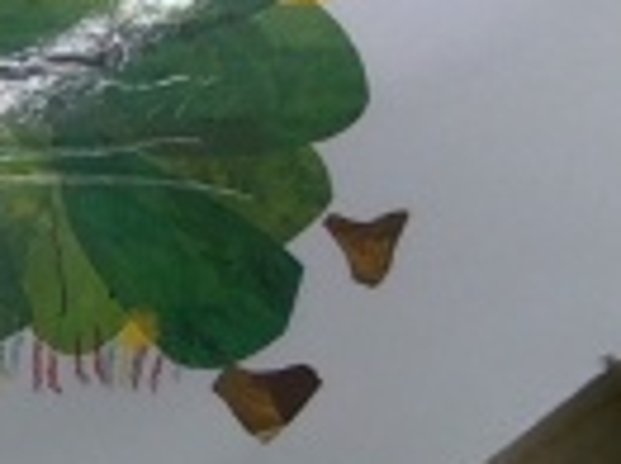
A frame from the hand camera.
Query: If I'm looking through this camera, how far away is the book at (310, 87)? Round it.
Result: About 3 inches from the camera.
Query: If I'm looking through this camera, how far away is the spot at pixel (324, 187)? Round it.
Result: About 3 inches from the camera.
Query: If I'm looking through this camera, how far away is the spot at pixel (196, 163)? Round it.
Result: About 3 inches from the camera.
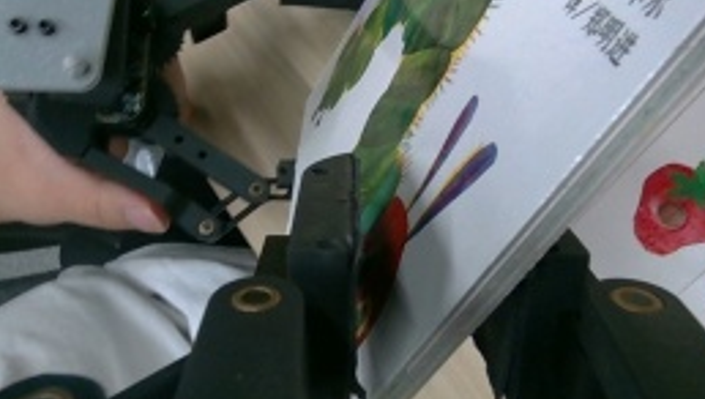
Query: If I'm looking through this camera, how far away is the spot at pixel (187, 23)? Round it.
Result: About 9 inches from the camera.
Query: If I'm looking through this camera, how far away is the spot at pixel (299, 1)? Round it.
Result: About 9 inches from the camera.
Query: If I'm looking through this camera, how far away is the spot at pixel (203, 230)? Round it.
Result: About 8 inches from the camera.
